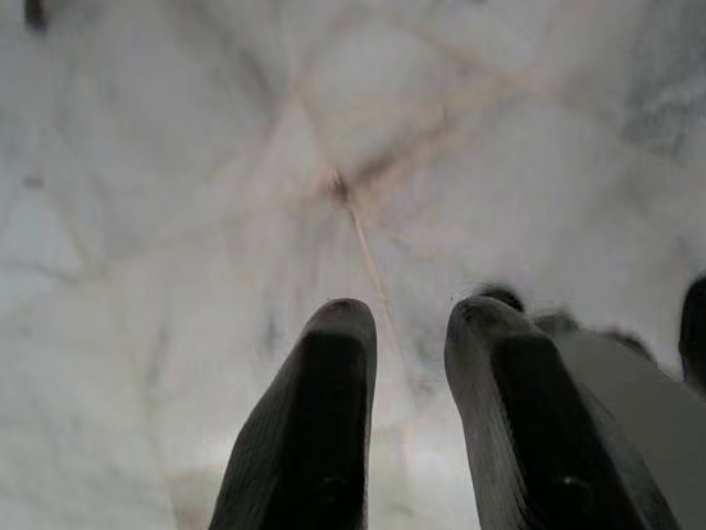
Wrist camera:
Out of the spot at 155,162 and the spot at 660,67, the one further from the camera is the spot at 155,162.
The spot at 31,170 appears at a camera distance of 857 millimeters.
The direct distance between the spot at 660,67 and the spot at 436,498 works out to 605 millimeters.
